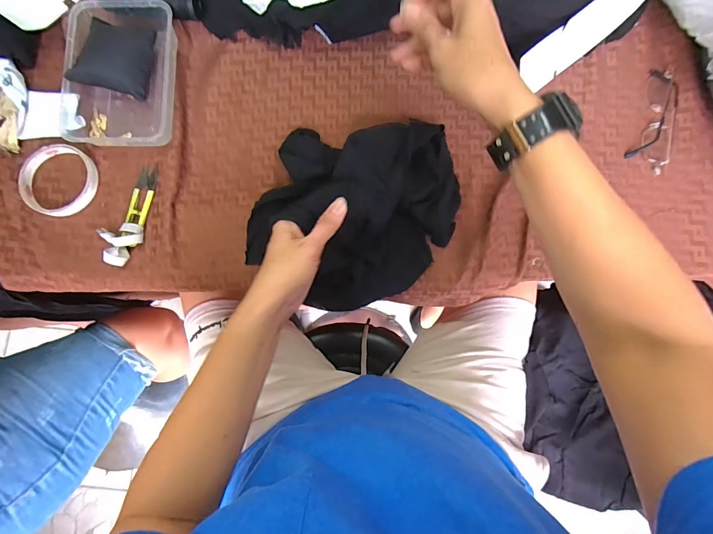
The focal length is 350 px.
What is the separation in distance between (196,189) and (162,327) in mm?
311

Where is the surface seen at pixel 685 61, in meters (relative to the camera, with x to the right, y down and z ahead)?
(0.428, -0.268, 0.462)

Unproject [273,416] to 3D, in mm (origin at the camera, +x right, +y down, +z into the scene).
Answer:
(-111, 201, 476)

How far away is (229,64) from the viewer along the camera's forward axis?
462mm

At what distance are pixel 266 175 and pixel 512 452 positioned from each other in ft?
1.577

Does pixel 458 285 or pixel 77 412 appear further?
pixel 77 412

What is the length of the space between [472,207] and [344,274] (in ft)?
0.592

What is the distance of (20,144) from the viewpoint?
429mm

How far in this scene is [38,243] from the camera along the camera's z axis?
0.411 m

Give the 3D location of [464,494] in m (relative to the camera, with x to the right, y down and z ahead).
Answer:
(0.072, 0.152, 0.237)

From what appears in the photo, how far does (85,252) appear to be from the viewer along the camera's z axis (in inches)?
16.18

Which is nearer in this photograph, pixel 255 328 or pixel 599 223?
pixel 599 223

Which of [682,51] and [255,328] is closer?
[255,328]

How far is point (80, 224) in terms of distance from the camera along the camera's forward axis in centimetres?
42.0

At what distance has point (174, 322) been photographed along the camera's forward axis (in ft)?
2.128

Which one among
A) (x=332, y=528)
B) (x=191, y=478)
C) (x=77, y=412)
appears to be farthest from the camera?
(x=77, y=412)

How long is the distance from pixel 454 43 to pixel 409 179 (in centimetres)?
15.7

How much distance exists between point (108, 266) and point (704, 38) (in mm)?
716

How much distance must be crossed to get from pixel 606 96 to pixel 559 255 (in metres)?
0.320

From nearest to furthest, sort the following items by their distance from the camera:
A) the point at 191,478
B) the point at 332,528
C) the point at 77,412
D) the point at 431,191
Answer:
the point at 332,528, the point at 191,478, the point at 431,191, the point at 77,412

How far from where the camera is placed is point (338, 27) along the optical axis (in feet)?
1.462

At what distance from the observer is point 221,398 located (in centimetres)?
32.0

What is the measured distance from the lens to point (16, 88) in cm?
42.6
